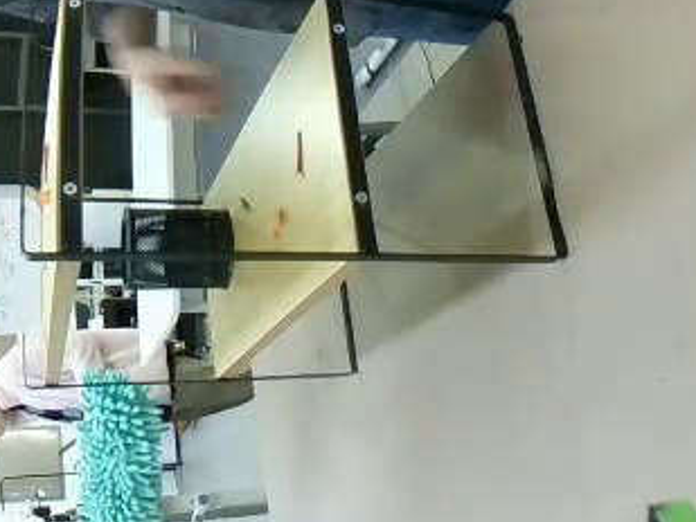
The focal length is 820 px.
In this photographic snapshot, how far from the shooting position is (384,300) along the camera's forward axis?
840mm

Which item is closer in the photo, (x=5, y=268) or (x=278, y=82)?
(x=278, y=82)

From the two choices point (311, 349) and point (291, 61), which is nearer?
point (291, 61)

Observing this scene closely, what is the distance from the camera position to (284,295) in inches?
24.70

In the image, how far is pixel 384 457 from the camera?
841 mm

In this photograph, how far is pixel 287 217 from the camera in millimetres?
617

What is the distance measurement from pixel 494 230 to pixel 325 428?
445 mm

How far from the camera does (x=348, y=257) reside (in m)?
0.506

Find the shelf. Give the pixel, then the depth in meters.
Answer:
(323, 156), 0.548 meters

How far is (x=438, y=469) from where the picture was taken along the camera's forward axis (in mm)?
733

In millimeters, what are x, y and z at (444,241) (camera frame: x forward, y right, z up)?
(719, 86, 17)

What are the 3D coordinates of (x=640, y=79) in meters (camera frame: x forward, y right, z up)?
(0.488, 0.186, 0.118)

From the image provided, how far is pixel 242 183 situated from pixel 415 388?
256 mm

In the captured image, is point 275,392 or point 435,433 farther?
point 275,392

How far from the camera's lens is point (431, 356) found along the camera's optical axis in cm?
74.5

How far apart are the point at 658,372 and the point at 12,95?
5902mm

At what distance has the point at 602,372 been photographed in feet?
1.716

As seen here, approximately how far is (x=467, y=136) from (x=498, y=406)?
229 mm
